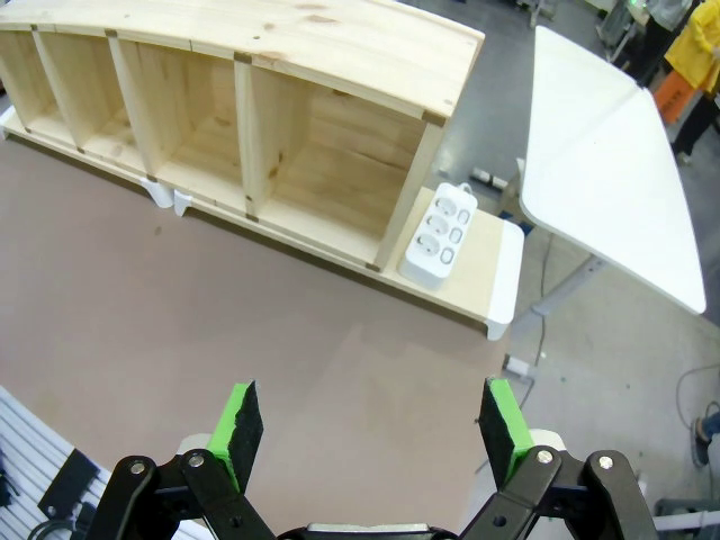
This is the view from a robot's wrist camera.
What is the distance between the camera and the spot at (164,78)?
It's roughly 47.9 cm from the lens.

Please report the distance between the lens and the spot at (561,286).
That's 106.7 cm.

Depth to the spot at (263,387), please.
52.4 cm, roughly.

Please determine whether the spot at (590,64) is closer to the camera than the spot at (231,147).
no

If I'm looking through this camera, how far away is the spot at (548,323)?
Roughly 175.2 cm from the viewpoint.

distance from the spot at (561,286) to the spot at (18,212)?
Close to 133.3 cm.

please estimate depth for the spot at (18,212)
Looks like 56.9 cm.

